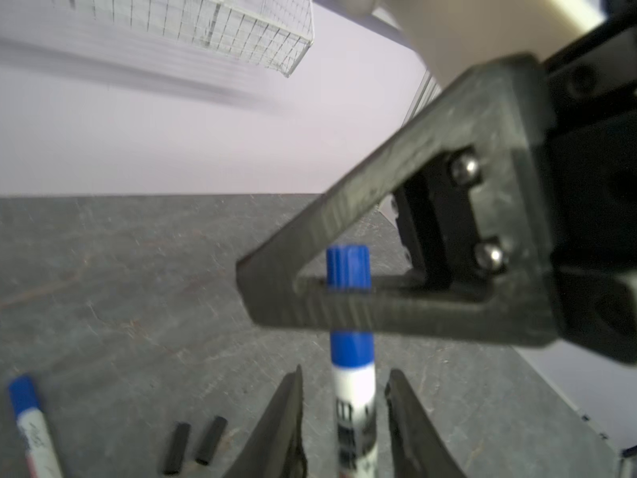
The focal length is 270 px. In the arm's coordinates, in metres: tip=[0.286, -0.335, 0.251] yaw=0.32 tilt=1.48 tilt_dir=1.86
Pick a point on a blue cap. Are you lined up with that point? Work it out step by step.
Blue cap: pixel (24, 400)
Where the gripper would land if lowered vertically: (336, 391)
Offset right in the image ≈ -0.199 m
Offset up in the image ≈ 0.071 m (measured in the arm's xy plane; from this camera angle, the point appears below the landing spot)
Image right, in the arm's axes = (cos(yaw), sin(yaw)) = (cos(0.32), sin(0.32)) = (0.949, 0.315)
Image up, in the arm's axes = (-sin(yaw), cos(yaw)) = (-0.315, 0.949)
Move = offset right × image right + offset up × image up = -0.199 × (0.949, 0.315) + 0.071 × (-0.315, 0.949) = (-0.211, 0.005) m
Goal = tip + move = (0.286, -0.335) + (-0.211, 0.005) = (0.075, -0.330) m
Distance to move = √((-0.211)² + 0.005²) = 0.211 m
Lined up (within 0.02 m)? 0.211 ≥ 0.02, so no
